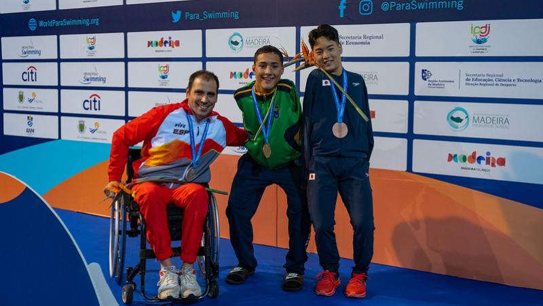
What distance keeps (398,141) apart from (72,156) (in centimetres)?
322

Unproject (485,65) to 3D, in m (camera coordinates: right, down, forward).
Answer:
(1.35, -0.55, 3.84)

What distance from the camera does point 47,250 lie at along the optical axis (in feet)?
5.97

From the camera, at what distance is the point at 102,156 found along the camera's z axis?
5.62 metres

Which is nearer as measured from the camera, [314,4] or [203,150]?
[203,150]

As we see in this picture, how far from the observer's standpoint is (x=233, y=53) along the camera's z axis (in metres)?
4.81

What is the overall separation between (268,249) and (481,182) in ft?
5.51

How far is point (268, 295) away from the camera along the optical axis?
12.1 feet

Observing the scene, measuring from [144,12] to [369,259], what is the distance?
2.98m

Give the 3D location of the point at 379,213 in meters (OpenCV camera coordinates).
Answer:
(0.76, 0.43, 4.31)

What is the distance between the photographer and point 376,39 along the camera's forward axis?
13.8 ft

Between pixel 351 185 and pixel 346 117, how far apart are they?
1.34 ft

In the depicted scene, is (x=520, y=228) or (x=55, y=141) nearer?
(x=520, y=228)

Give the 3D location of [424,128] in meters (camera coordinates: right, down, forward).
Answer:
(1.03, -0.16, 4.09)

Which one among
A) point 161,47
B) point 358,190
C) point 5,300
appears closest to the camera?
point 5,300

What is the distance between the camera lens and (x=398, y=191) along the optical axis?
4.23m

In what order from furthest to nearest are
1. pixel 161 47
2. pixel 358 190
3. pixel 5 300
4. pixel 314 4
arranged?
pixel 161 47
pixel 314 4
pixel 358 190
pixel 5 300

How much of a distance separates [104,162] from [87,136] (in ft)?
1.03

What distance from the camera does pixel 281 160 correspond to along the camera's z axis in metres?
3.76

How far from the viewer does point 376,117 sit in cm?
427

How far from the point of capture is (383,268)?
425 cm

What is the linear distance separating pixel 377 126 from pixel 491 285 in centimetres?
128

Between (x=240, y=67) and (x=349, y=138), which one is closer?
(x=349, y=138)
